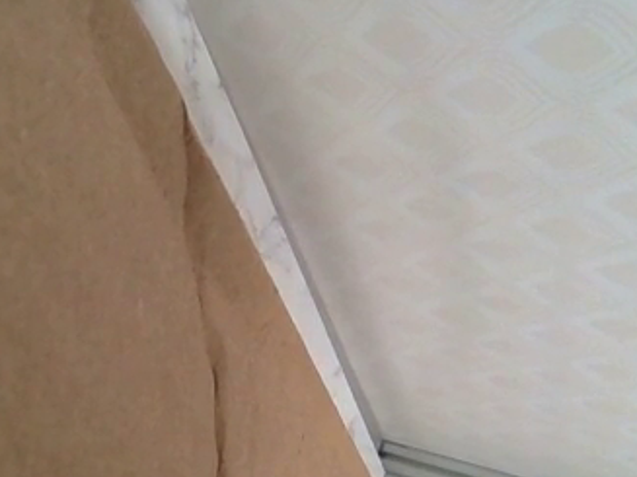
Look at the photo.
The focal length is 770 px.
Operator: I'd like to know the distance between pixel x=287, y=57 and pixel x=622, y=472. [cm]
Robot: 50.9 cm
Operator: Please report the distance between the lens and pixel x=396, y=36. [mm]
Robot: 354 mm
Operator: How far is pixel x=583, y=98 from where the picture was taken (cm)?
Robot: 34.9 cm
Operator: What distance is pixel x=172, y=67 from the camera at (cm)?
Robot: 34.6 cm
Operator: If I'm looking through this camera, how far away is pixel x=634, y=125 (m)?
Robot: 0.352 m
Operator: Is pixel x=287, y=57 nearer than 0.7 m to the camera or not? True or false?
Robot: True
